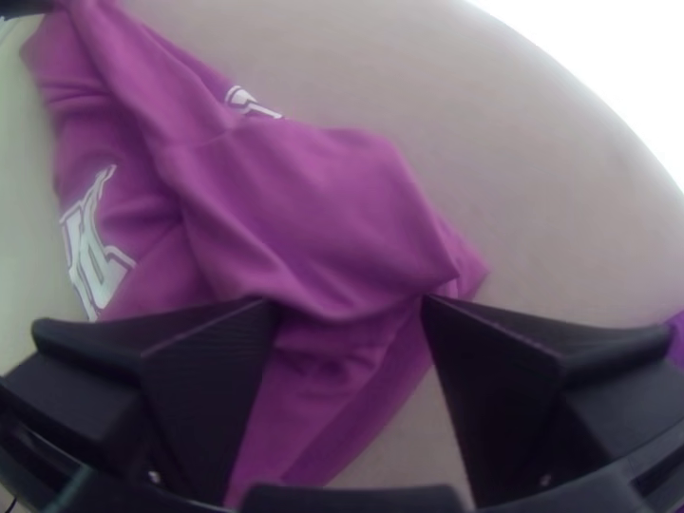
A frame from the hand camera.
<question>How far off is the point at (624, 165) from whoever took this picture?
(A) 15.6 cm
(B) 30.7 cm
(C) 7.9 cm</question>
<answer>A</answer>
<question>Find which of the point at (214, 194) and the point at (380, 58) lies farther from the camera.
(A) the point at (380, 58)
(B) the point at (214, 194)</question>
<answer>A</answer>
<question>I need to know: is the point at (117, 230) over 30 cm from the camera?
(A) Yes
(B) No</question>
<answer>B</answer>
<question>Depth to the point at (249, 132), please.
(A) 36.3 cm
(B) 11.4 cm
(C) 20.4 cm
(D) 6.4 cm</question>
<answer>B</answer>
